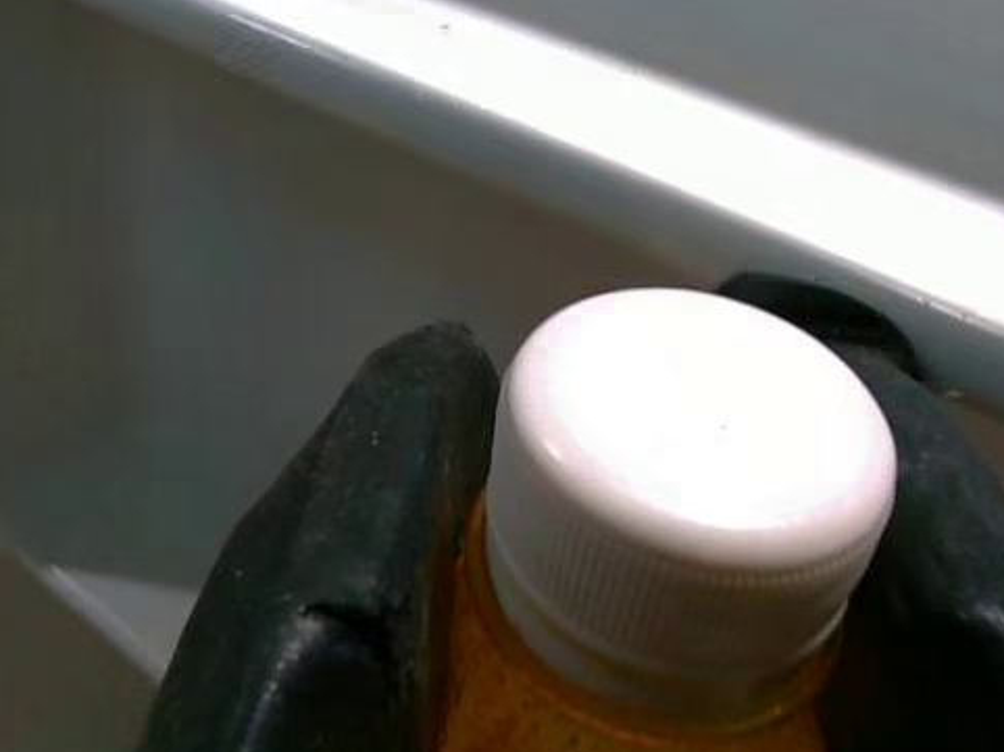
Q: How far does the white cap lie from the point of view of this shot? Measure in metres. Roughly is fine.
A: 0.06
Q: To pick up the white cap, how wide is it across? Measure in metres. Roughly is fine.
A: 0.03
